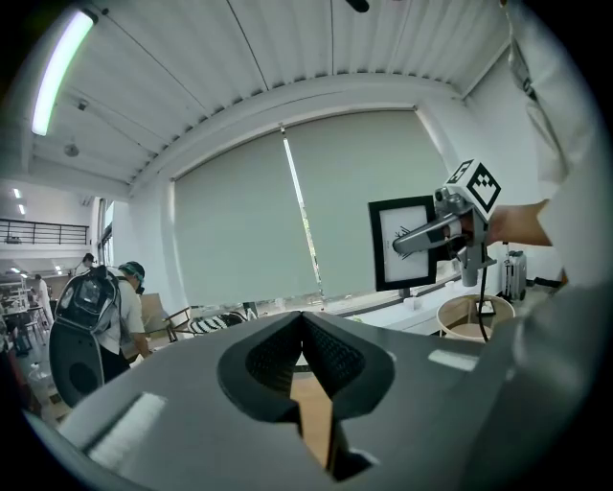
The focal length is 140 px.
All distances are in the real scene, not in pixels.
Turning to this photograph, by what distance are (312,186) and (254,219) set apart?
673 mm

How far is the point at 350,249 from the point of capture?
129.5cm

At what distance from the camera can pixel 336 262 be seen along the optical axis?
130.9 centimetres

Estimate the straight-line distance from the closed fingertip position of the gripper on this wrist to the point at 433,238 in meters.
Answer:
0.189

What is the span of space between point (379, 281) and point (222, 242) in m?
1.627

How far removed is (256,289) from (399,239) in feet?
4.777

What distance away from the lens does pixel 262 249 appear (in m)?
1.404

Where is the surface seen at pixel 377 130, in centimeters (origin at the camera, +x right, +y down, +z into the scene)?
(81.1, -127.0, 127.5)

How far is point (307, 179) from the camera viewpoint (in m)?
1.359

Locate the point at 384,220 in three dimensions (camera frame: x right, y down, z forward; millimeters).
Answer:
(123, -37, 206)

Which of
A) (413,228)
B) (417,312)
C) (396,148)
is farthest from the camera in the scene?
(396,148)

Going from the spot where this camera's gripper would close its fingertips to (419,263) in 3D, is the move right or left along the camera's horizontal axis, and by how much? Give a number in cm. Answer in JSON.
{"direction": "right", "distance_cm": 17.6}

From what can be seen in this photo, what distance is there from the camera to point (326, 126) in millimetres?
1345

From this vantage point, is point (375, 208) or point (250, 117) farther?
point (250, 117)

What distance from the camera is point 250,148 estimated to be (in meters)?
1.451

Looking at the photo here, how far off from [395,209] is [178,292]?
90.33 inches

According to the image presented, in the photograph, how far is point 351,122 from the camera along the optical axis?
1.311 m

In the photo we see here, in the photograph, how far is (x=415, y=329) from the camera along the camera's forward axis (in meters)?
1.014

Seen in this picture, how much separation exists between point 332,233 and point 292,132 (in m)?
1.226

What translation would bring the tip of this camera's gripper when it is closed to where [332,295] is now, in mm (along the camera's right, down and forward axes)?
(250, 437, 1195)

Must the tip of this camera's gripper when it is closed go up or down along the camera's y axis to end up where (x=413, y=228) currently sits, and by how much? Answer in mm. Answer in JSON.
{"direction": "up", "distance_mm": 77}

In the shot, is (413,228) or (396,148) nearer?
(413,228)

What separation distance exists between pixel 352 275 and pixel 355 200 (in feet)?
2.313

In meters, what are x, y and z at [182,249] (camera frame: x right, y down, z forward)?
(-1.614, 0.077, 1.560)

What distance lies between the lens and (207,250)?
1499 millimetres

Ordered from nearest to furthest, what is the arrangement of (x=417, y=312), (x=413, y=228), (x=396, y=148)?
(x=413, y=228), (x=417, y=312), (x=396, y=148)

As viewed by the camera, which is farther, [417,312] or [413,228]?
[417,312]
